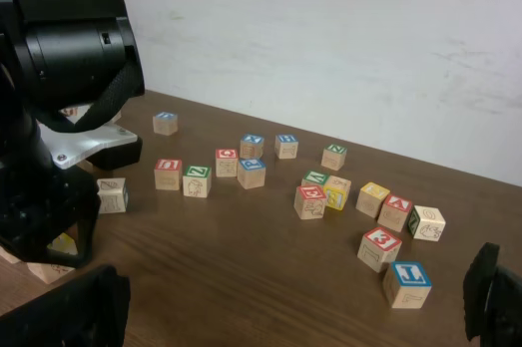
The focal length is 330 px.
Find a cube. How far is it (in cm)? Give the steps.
Location: (406, 281)
Opposite edges: (382, 285), (431, 285)
Span in the image = 431 - 382 = 49 px
True span ≈ 4.5 cm
Depth = focal length × true span / span in the image = 330 × 4.5 / 49 = 30.3 cm
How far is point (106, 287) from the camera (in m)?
0.082
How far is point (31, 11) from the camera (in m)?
0.153
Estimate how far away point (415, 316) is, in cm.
29.6
